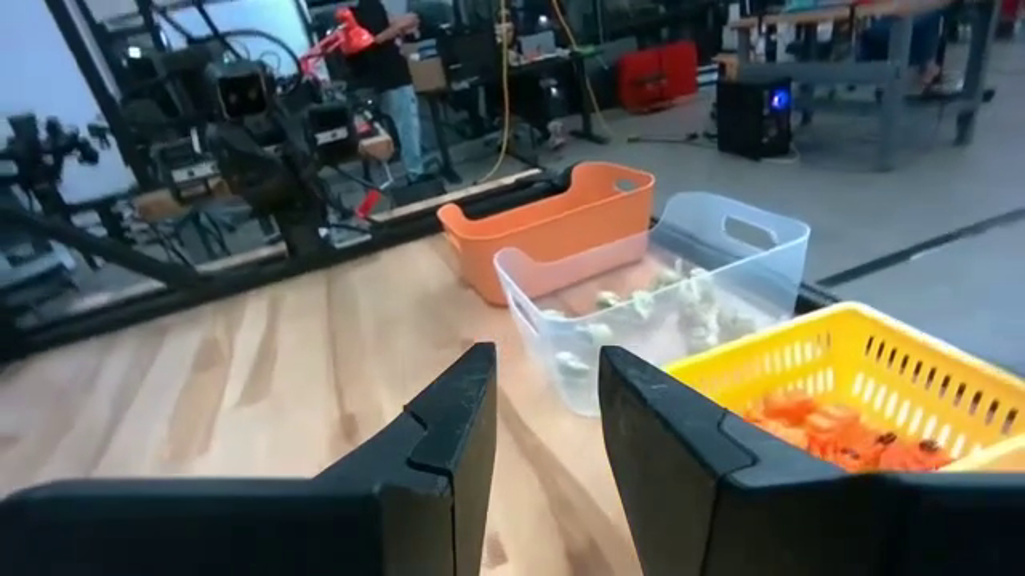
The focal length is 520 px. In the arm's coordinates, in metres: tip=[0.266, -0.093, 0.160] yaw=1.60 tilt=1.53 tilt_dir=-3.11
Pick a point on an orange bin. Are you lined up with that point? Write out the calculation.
Orange bin: at (596, 215)
Going straight down, the gripper lands: below the picture
Error right in the picture ≈ 0.056 m
Error up in the picture ≈ 0.374 m
Picture right, in the arm's axes = (cos(yaw), sin(yaw)) = (cos(1.60), sin(1.60)) = (-0.029, 1.000)
Picture up, in the arm's axes = (-sin(yaw), cos(yaw)) = (-1.000, -0.029)
Move = error right · picture right + error up · picture up = 0.056 · (-0.029, 1.000) + 0.374 · (-1.000, -0.029) = (-0.376, 0.045) m
Goal = tip + move = (0.266, -0.093) + (-0.376, 0.045) = (-0.110, -0.048) m
Distance to move = √((-0.376)² + 0.045²) = 0.379 m
Lined up (within 0.02 m)? 0.379 ≥ 0.02, so no
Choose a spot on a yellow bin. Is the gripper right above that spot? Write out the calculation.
Yellow bin: at (844, 354)
Going straight down, the gripper lands: below the picture
Error right in the picture ≈ 0.164 m
Error up in the picture ≈ 0.168 m
Picture right, in the arm's axes = (cos(yaw), sin(yaw)) = (cos(1.60), sin(1.60)) = (-0.029, 1.000)
Picture up, in the arm's axes = (-sin(yaw), cos(yaw)) = (-1.000, -0.029)
Move = error right · picture right + error up · picture up = 0.164 · (-0.029, 1.000) + 0.168 · (-1.000, -0.029) = (-0.173, 0.159) m
Goal = tip + move = (0.266, -0.093) + (-0.173, 0.159) = (0.093, 0.066) m
Distance to move = √((-0.173)² + 0.159²) = 0.235 m
Lined up (within 0.02 m)? 0.235 ≥ 0.02, so no
